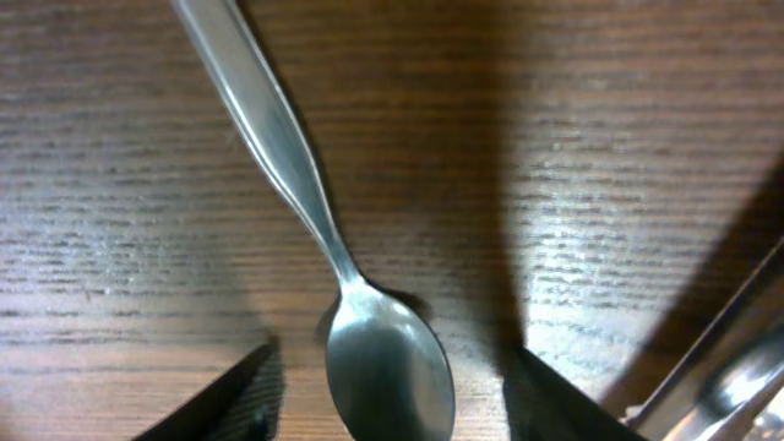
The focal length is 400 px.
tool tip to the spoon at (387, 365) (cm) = 0.5
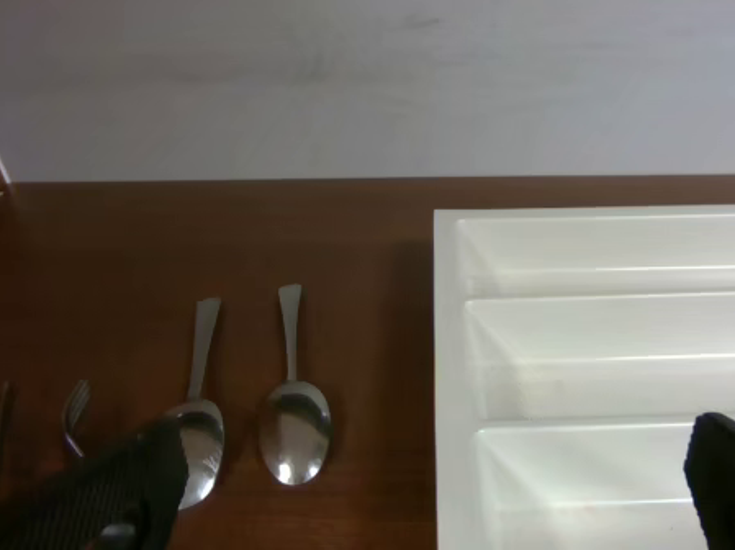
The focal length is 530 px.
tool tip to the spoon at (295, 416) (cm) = 22.8
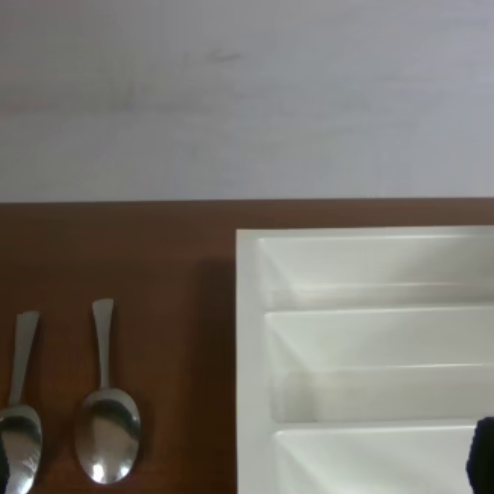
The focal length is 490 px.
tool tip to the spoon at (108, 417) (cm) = 23.0
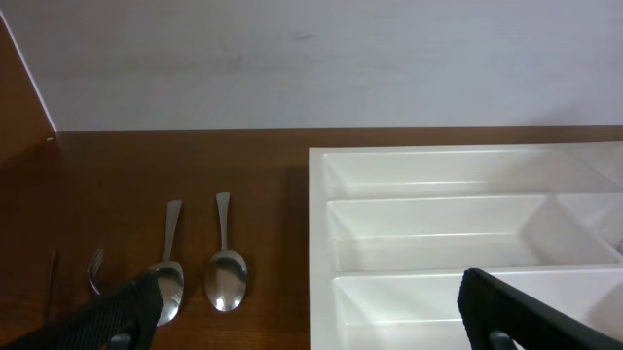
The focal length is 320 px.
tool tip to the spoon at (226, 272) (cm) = 22.7
